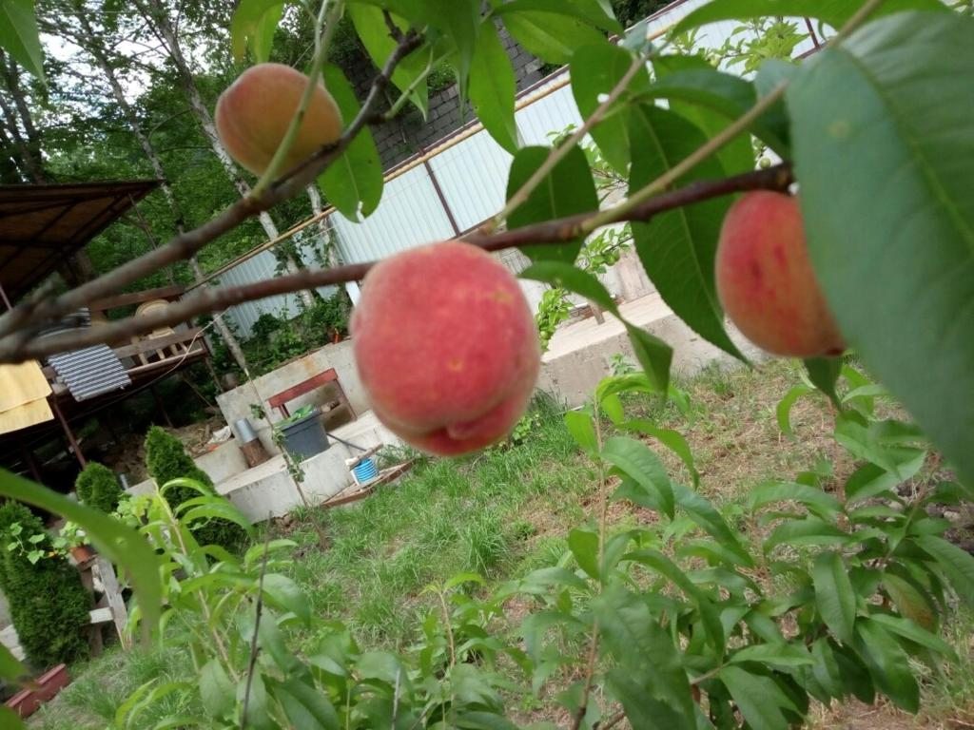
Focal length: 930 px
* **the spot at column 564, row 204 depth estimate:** 36 cm
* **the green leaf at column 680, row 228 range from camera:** 35 cm
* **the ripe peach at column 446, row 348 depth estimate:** 31 cm
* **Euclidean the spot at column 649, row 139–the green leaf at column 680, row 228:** 4 cm
